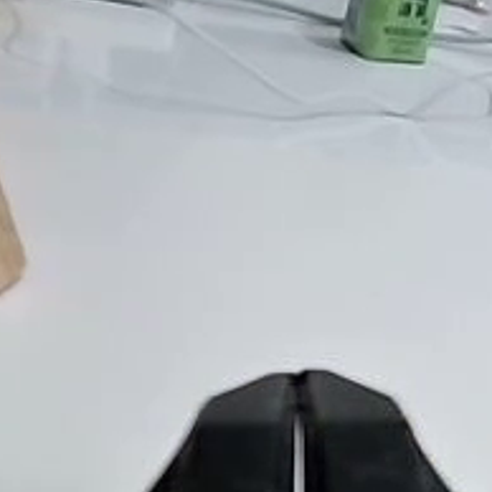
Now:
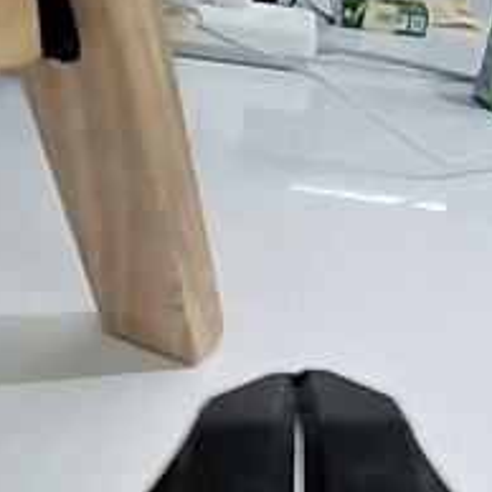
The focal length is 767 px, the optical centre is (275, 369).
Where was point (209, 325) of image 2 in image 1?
[6, 256]
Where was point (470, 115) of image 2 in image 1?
[333, 57]
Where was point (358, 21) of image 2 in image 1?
out of view
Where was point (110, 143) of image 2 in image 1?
out of view
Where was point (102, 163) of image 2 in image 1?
out of view
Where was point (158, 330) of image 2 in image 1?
out of view
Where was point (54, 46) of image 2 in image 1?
out of view
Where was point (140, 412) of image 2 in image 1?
out of view
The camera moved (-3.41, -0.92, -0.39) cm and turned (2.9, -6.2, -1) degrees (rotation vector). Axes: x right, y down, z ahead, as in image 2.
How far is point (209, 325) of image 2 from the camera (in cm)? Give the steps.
In image 1: (6, 256)
Lens distortion: small
Without the rotation = (6, 256) rotated by (-2.9, 6.2, 1) degrees = (99, 295)
Shift in x = 99 - 209 = -110 px
Pixels from centre = 99 - 275 = -176 px
Depth = (focal length × move right - pixels from centre × move ahead) / shift = (767 × (-3.41) - (-176) × (-0.39)) / (-110) = (-2615.47 - 68.64) / (-110) = -2684.11 / (-110) = 24.4 cm
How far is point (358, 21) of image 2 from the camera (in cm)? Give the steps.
In image 1: out of view, so can't triangulate
Estimated depth ≈ 72.2 cm
